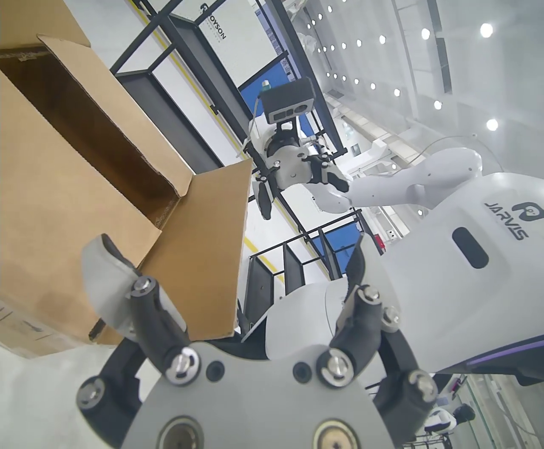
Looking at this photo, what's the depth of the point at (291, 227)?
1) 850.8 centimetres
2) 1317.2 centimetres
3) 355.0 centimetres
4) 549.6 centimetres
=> 3
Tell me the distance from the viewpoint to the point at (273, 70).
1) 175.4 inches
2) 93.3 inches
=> 2
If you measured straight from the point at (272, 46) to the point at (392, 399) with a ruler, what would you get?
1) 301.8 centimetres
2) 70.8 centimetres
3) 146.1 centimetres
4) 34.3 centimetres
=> 1
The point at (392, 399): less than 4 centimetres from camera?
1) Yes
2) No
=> 2
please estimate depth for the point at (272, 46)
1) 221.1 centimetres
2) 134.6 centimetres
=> 1
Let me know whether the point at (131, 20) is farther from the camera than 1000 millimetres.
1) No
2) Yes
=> 2
